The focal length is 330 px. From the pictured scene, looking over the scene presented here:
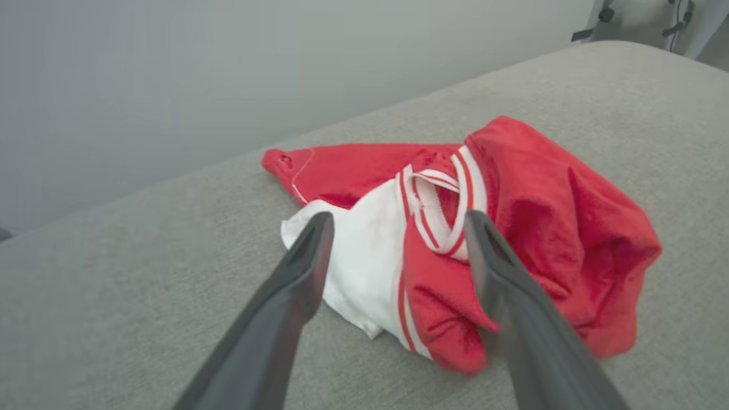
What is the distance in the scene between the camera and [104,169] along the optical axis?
0.480 m

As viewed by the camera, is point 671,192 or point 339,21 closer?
point 671,192

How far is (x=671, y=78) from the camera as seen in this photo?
0.375 meters

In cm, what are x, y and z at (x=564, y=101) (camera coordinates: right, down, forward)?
(21.8, -11.3, 34.2)

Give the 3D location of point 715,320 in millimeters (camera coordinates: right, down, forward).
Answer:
(203, 67, 170)

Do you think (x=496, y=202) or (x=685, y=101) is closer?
(x=496, y=202)

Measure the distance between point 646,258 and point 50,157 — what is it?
0.628m

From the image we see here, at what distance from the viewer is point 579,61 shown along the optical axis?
16.29 inches

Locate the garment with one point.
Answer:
[530,202]

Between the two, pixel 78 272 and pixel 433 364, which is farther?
pixel 78 272

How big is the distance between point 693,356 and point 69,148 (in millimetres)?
655

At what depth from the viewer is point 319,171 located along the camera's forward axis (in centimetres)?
26.0

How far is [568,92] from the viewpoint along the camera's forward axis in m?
0.354

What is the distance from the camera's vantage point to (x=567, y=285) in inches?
5.56

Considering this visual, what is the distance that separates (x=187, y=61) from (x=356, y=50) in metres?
0.230

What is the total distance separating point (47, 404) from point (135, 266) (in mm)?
89

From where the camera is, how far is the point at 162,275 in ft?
0.751

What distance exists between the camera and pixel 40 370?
19.1cm
